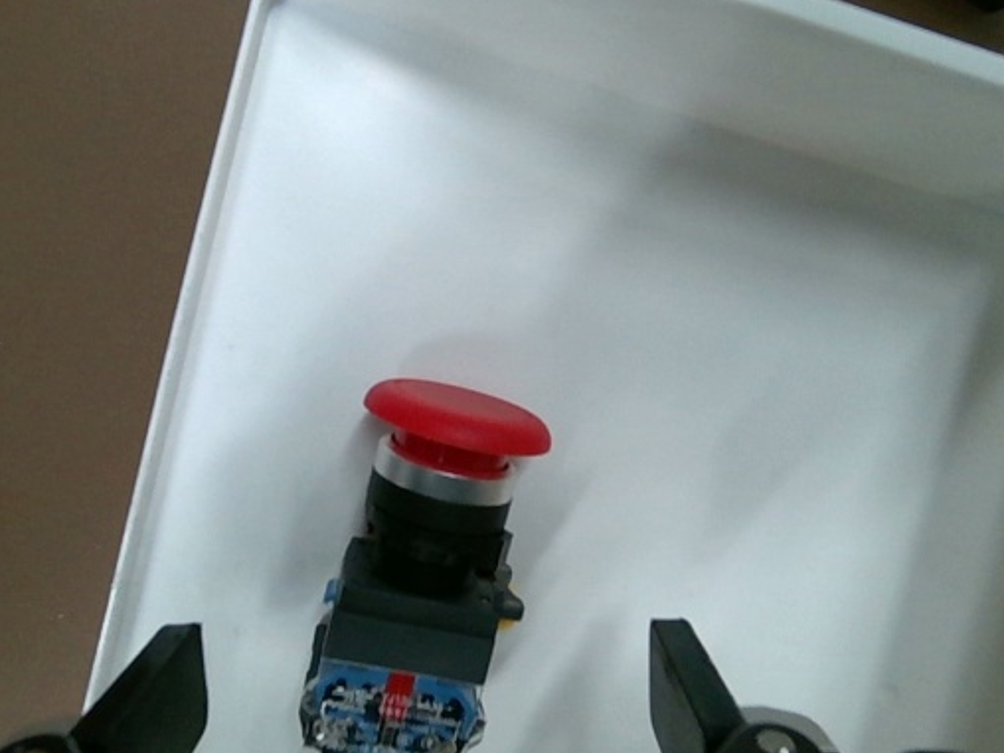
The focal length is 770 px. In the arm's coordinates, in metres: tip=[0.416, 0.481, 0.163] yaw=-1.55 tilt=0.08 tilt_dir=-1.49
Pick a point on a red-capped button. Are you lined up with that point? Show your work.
Red-capped button: at (461, 431)
Spot straight below the gripper: (426, 635)
Error right in the picture ~ 0.007 m
Error up in the picture ~ 0.048 m
Picture right, in the arm's axes = (cos(yaw), sin(yaw)) = (cos(-1.55), sin(-1.55)) = (0.021, -1.000)
Picture up, in the arm's axes = (-sin(yaw), cos(yaw)) = (1.000, 0.021)
Move = error right * picture right + error up * picture up = 0.007 * (0.021, -1.000) + 0.048 * (1.000, 0.021) = (0.048, -0.006) m
Target = tip + move = (0.416, 0.481) + (0.048, -0.006) = (0.464, 0.475) m
Length of the move = sqrt(0.048**2 + (-0.006)**2) = 0.048 m
Lined up (within 0.02 m)? 0.048 >= 0.02, so no
